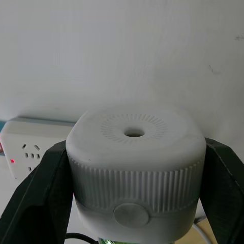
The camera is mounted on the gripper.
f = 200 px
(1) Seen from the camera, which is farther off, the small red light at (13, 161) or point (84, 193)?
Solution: small red light at (13, 161)
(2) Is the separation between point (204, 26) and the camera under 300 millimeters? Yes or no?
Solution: Yes.
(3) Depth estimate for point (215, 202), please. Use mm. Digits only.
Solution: 73
